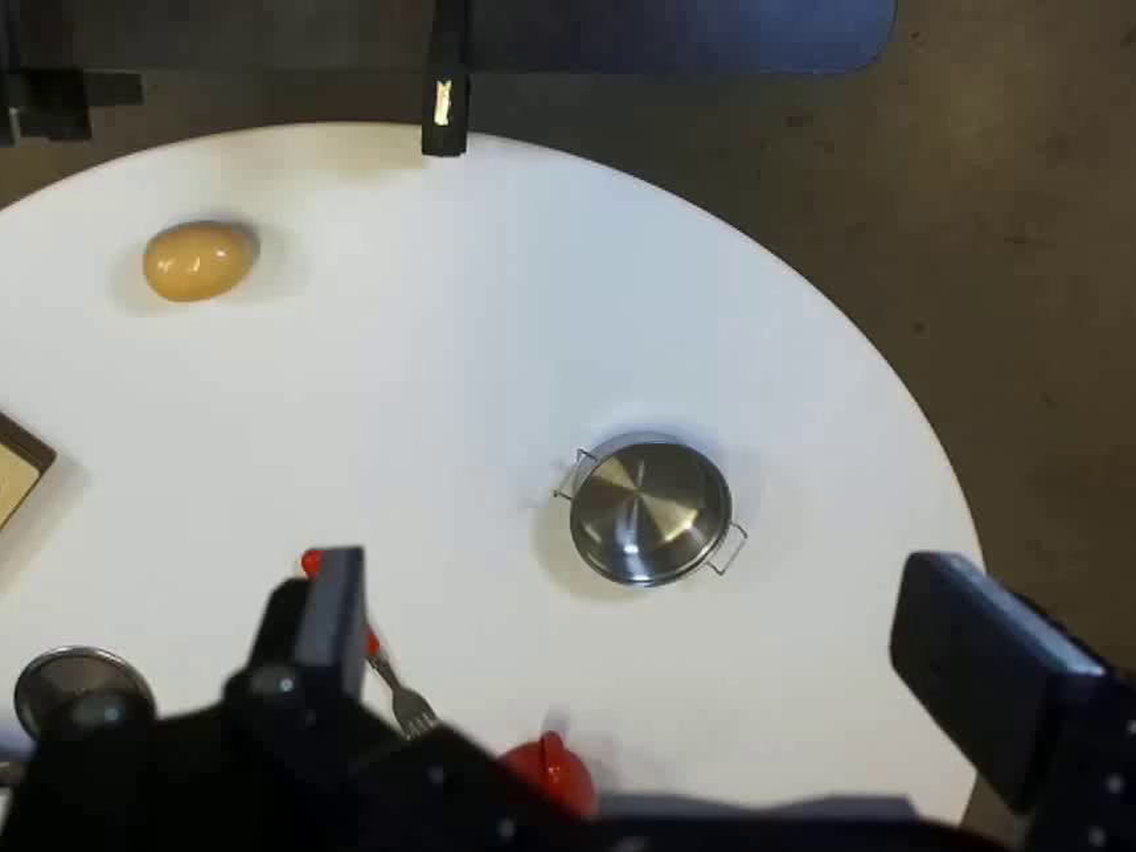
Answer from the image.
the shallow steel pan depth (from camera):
61.3 cm.
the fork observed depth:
69.1 cm.
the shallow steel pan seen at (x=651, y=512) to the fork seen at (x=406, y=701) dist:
22.3 cm.
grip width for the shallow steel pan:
10.0 cm.
